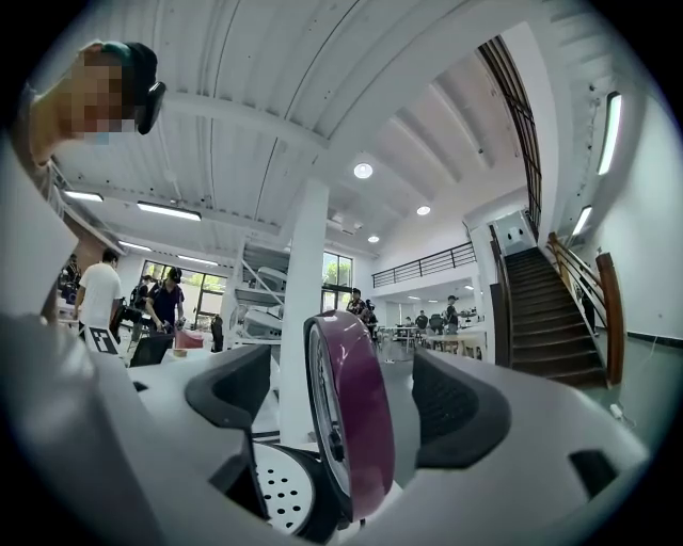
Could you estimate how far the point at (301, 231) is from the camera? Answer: 141 centimetres
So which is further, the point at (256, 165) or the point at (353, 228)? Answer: the point at (353, 228)
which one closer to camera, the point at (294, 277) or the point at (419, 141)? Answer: the point at (294, 277)
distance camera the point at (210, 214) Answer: 232 centimetres
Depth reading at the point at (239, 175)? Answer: 175 centimetres
